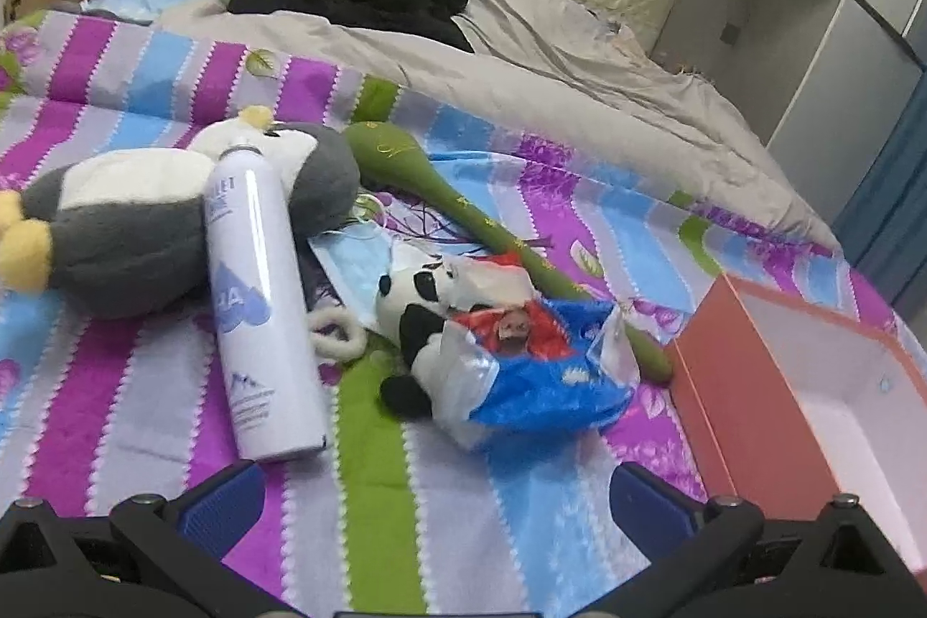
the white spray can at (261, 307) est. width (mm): 60
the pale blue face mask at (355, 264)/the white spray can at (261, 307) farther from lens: pale blue face mask
